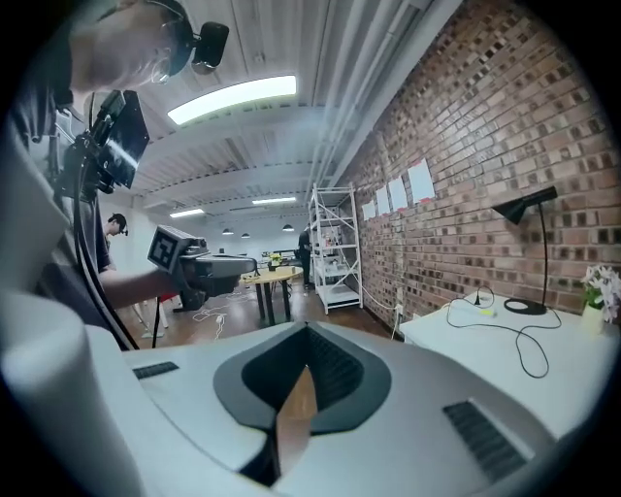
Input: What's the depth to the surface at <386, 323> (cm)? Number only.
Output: 149.2
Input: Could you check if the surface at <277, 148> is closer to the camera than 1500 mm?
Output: no
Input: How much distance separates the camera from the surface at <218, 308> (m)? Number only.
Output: 2.425
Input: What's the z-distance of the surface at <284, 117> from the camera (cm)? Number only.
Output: 155.0
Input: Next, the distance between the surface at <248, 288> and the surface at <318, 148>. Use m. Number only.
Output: 3.589
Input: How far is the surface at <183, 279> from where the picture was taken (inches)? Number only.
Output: 7.7
